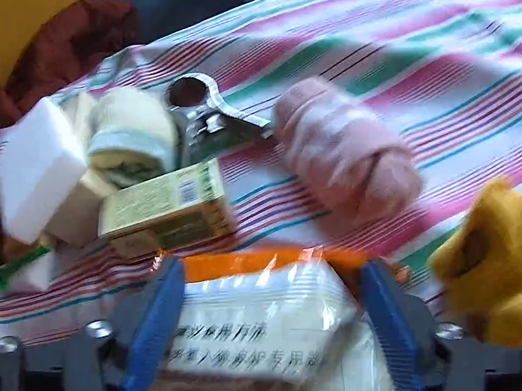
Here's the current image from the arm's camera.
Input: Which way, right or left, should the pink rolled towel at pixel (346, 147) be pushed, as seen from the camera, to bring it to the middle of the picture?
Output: Left
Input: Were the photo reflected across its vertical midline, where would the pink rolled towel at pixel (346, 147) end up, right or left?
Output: Left
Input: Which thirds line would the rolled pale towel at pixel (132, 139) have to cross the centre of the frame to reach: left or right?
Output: Right
